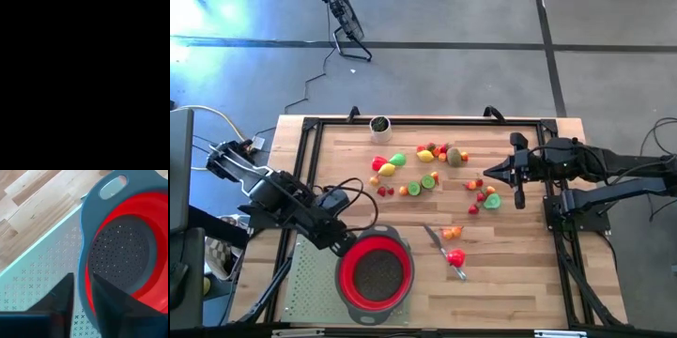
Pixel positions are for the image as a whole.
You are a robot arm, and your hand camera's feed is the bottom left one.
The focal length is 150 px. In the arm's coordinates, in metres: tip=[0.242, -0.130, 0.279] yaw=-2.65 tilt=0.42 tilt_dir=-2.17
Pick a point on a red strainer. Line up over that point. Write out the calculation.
Red strainer: pixel (146, 258)
Where the gripper would land: (44, 255)
Error right in the picture ≈ 0.177 m
Error up in the picture ≈ -0.012 m
Picture right, in the arm's axes = (cos(yaw), sin(yaw)) = (cos(-2.65), sin(-2.65)) = (-0.882, -0.472)
Picture up, in the arm's axes = (-sin(yaw), cos(yaw)) = (0.472, -0.882)
Move = error right × picture right + error up × picture up = 0.177 × (-0.882, -0.472) + (-0.012) × (0.472, -0.882) = (-0.162, -0.073) m
Goal = tip + move = (0.242, -0.130) + (-0.162, -0.073) = (0.080, -0.203) m
Length of the move = √((-0.162)² + (-0.073)²) = 0.178 m
Lined up to begin with (within 0.02 m)? 0.178 ≥ 0.02, so no
